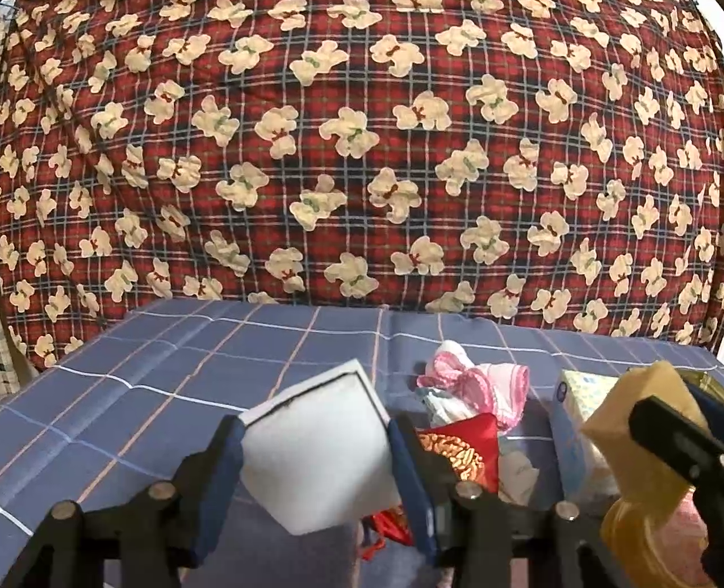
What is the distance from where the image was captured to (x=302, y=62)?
39.2cm

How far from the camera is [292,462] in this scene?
0.10 meters

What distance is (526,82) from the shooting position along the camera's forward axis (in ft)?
1.28

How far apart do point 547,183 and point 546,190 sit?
0.45 inches

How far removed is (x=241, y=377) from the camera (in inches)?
12.29

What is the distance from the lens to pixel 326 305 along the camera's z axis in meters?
0.52

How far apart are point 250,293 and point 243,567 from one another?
17.33 inches

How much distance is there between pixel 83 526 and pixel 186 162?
1.630 feet

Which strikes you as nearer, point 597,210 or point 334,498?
point 334,498

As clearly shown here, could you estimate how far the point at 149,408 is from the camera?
0.24 meters

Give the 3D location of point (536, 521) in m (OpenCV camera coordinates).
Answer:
(0.046, 0.053, 0.064)

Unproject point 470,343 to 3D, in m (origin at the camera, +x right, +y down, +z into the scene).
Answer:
(0.142, 0.061, 0.435)

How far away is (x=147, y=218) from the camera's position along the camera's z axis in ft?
1.60

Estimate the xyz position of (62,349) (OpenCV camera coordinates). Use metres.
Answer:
(-0.641, 0.101, 0.535)

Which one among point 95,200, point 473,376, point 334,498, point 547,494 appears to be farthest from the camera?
point 95,200

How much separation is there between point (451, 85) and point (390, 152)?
0.13 meters

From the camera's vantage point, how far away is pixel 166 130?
1.373ft

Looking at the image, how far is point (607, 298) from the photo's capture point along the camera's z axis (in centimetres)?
51.0

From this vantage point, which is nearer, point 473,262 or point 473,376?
point 473,376

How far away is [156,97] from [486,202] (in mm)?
510

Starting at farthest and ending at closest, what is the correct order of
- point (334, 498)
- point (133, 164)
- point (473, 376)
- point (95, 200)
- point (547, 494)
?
1. point (95, 200)
2. point (133, 164)
3. point (473, 376)
4. point (547, 494)
5. point (334, 498)

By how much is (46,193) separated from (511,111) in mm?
818

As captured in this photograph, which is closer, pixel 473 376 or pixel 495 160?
pixel 473 376
